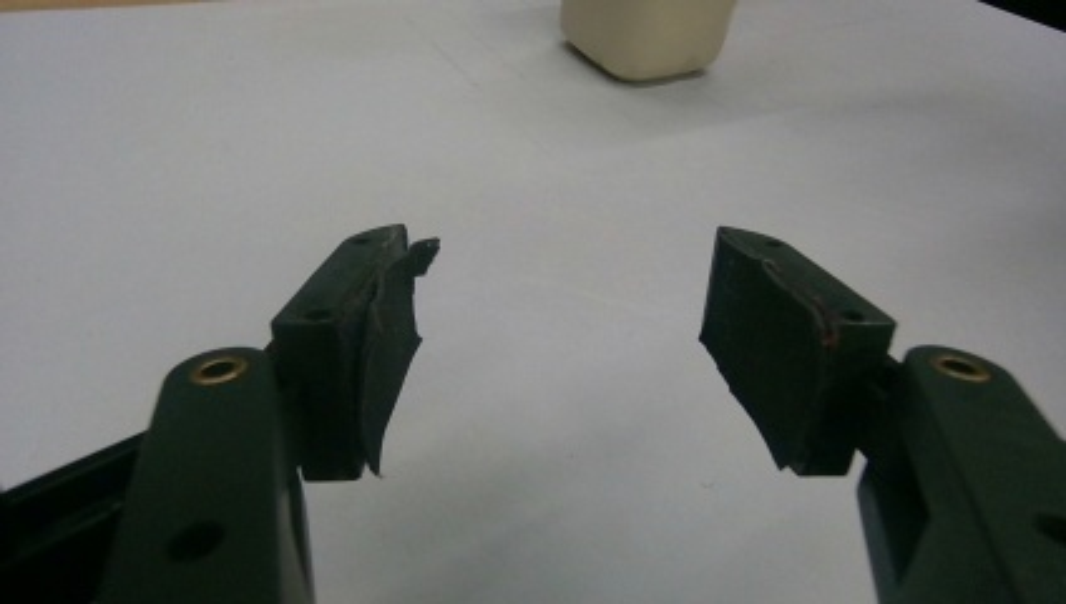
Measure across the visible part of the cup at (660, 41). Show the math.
Actual span: about 9.0 cm
Edges: (566, 41), (722, 41)
Span in pixels = 722 - 566 = 156 px
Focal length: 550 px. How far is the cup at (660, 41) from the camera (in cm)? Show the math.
Distance from the camera = focal length * actual span / span in pixels = 550 * 9.0 / 156 = 31.7 cm
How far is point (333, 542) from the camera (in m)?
0.13
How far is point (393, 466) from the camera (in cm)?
14.5
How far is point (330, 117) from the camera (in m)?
0.26
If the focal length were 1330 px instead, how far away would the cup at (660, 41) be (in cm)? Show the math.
Distance from the camera = focal length * actual span / span in pixels = 1330 * 9.0 / 156 = 76.7 cm
